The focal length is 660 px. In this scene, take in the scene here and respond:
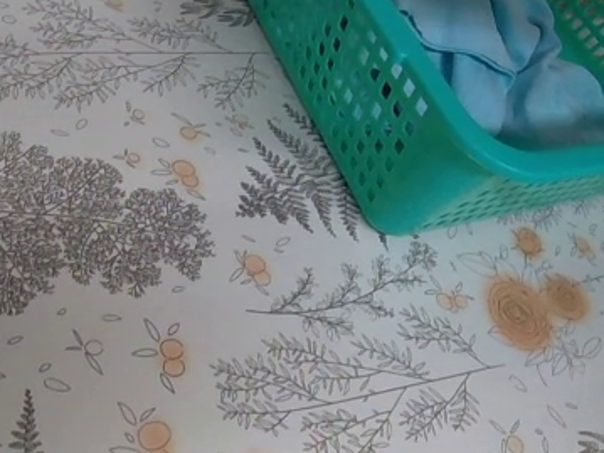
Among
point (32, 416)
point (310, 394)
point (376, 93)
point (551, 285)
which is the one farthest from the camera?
point (551, 285)

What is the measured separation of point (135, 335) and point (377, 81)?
0.499 ft

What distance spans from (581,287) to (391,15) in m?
0.22

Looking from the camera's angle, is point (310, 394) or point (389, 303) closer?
point (310, 394)

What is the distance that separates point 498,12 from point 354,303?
20.7 cm

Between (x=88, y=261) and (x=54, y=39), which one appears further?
(x=54, y=39)

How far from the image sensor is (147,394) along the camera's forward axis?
0.25m

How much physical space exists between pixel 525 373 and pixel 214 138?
0.655ft

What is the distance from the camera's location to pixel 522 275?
0.38m

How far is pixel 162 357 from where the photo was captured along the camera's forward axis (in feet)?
0.85

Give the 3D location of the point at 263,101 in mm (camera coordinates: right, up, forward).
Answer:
(-22, 69, 371)

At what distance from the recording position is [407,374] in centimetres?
30.7

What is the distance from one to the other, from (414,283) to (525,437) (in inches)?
3.56

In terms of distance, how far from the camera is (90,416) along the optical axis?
234mm

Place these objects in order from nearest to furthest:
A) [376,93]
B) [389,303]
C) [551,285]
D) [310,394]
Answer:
[310,394]
[376,93]
[389,303]
[551,285]

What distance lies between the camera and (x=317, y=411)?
276mm

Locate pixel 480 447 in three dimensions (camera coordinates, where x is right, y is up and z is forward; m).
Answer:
(0.082, -0.101, 0.301)

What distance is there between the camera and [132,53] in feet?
1.15

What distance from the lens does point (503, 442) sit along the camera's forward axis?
0.31 metres

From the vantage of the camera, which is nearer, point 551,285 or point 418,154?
point 418,154

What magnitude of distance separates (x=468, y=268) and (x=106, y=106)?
0.21m

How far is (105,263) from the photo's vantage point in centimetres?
27.2

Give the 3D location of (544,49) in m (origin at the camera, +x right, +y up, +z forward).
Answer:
(0.153, 0.112, 0.436)
